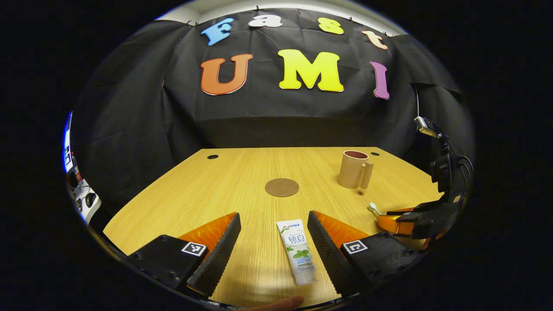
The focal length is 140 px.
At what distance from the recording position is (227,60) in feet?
1.68

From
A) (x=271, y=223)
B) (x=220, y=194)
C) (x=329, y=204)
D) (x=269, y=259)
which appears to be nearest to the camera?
(x=269, y=259)

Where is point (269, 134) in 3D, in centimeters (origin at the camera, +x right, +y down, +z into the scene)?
(-2.0, -13.3, 66.5)

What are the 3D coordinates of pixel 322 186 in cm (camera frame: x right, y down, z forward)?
(12.7, 8.6, 34.0)

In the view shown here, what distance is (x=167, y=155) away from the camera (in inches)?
22.56

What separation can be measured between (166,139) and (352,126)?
987 mm

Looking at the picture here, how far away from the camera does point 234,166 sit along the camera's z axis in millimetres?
479

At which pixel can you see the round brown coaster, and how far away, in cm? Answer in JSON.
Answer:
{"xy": [281, 187], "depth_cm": 34.5}

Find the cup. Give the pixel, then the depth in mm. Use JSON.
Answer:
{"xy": [354, 169], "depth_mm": 297}

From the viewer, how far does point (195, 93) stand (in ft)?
1.81

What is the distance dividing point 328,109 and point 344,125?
13.4 centimetres

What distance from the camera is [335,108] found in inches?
23.85

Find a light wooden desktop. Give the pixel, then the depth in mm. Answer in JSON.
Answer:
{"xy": [207, 190], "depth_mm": 323}

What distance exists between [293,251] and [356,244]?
5.13 inches

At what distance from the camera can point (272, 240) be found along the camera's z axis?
18.9cm

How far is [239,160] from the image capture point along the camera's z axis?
20.87 inches

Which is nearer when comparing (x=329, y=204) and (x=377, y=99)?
(x=329, y=204)

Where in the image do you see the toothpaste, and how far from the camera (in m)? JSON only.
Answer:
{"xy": [297, 252], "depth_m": 0.155}

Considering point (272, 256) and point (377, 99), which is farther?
point (377, 99)

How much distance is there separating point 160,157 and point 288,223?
68.8 centimetres

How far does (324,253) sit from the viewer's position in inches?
3.22
